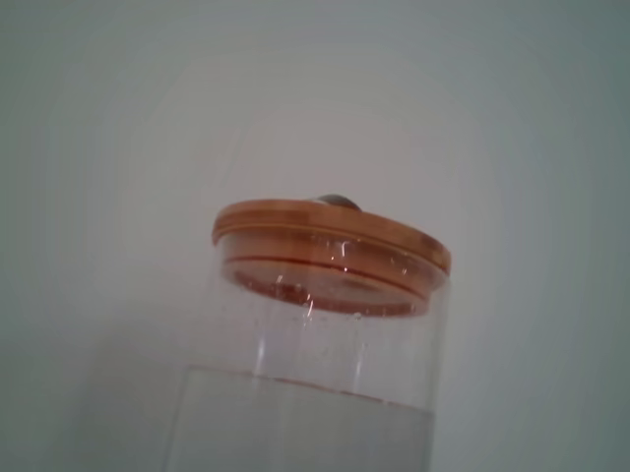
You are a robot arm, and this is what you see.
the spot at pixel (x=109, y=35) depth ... 467 mm
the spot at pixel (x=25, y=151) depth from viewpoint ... 436 mm
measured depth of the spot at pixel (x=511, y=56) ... 564 mm
